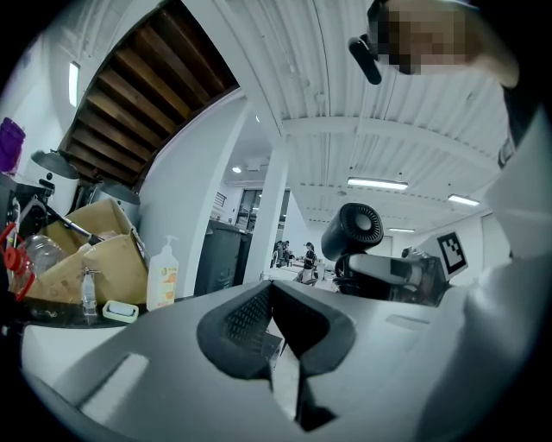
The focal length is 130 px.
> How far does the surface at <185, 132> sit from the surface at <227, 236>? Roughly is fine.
It's about 1.7 meters.
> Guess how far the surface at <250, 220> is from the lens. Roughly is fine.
I'd estimate 4.8 meters.
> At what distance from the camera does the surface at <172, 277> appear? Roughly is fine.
Roughly 0.4 meters from the viewpoint.
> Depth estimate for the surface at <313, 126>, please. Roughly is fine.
It's about 1.5 meters away.
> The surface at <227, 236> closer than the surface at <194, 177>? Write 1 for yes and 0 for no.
0
